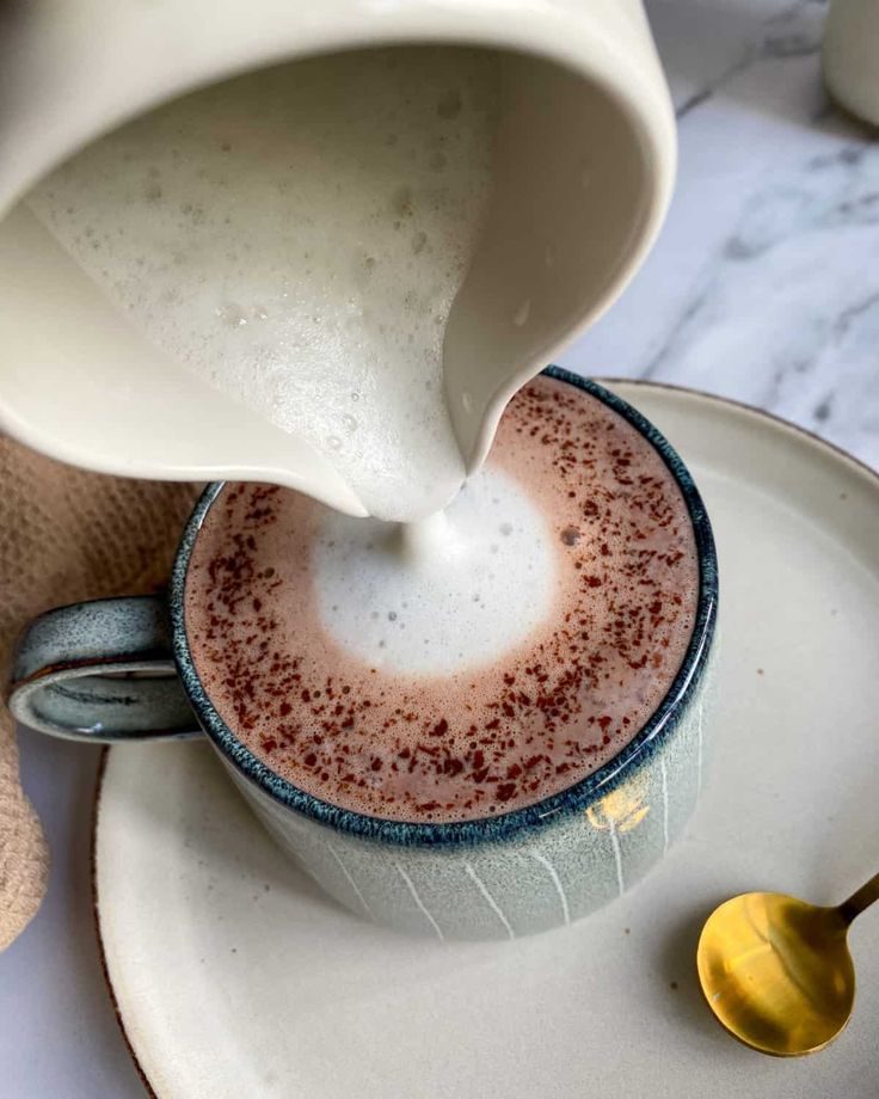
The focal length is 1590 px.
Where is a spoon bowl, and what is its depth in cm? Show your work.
Location: (778, 972)
Edge pixels: (725, 902), (829, 1042)
Size in the image = √((829 − 725)² + (1042 − 902)²) = 174 px
Actual size ≈ 3.1 cm
Depth = focal length × actual size ÷ size in the image = 1590 × 3.1 ÷ 174 = 28.3 cm
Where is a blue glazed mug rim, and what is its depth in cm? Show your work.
Location: (518, 816)
Edge pixels: (222, 754), (714, 615)
Size in the image = √((714 − 222)² + (754 − 615)²) = 511 px
Actual size ≈ 8.3 cm
Depth = focal length × actual size ÷ size in the image = 1590 × 8.3 ÷ 511 = 25.8 cm
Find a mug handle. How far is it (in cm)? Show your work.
Location: (102, 674)
Edge pixels: (13, 664), (180, 683)
Size in the image = √((180 − 13)² + (683 − 664)²) = 168 px
Actual size ≈ 3.1 cm
Depth = focal length × actual size ÷ size in the image = 1590 × 3.1 ÷ 168 = 29.3 cm
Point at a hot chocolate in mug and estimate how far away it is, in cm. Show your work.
Location: (411, 846)
Edge pixels: (14, 688), (707, 731)
Size in the image = √((707 − 14)² + (731 − 688)²) = 694 px
Actual size ≈ 11.9 cm
Depth = focal length × actual size ÷ size in the image = 1590 × 11.9 ÷ 694 = 27.3 cm
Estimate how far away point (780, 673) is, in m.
0.321
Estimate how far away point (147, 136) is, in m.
0.223
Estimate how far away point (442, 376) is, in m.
0.252
